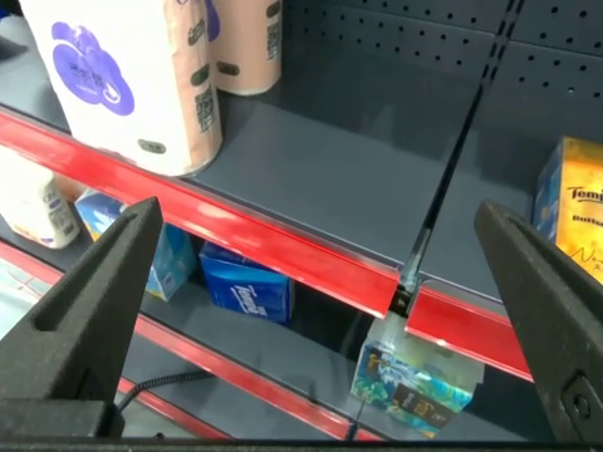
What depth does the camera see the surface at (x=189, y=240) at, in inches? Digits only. 29.7
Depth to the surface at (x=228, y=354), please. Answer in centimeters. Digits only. 70.5
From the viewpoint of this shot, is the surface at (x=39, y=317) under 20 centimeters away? Yes
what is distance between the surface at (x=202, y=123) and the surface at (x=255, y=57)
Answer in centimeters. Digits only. 12.3
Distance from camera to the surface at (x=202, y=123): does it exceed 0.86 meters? No
